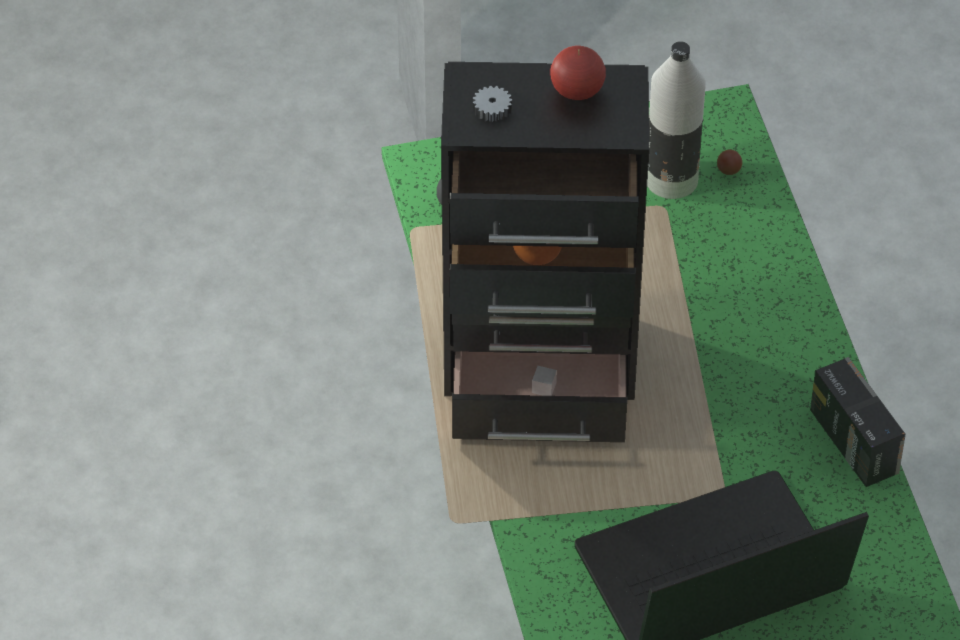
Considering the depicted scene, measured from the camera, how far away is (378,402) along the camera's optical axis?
631.2cm

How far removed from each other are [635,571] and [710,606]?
0.188 meters

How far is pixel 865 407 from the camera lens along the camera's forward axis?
498.9 centimetres

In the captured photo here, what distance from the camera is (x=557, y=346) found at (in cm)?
496.1

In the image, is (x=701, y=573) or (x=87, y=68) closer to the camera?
(x=701, y=573)

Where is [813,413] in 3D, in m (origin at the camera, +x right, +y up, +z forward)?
(0.524, -0.147, 5.105)

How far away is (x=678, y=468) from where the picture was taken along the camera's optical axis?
16.533ft

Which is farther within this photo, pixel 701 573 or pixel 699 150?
pixel 699 150

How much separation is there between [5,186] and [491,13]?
1119 mm

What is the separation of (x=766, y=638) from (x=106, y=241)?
7.211ft

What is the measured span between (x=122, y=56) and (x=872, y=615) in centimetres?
265.1

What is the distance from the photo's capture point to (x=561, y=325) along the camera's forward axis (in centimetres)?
490.8

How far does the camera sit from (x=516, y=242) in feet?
15.263

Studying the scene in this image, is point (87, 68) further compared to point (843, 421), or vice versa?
point (87, 68)

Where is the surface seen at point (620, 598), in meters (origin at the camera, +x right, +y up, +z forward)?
(0.211, -0.417, 4.869)

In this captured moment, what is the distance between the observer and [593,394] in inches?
201.41

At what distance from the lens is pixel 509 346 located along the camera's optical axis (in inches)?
195.36
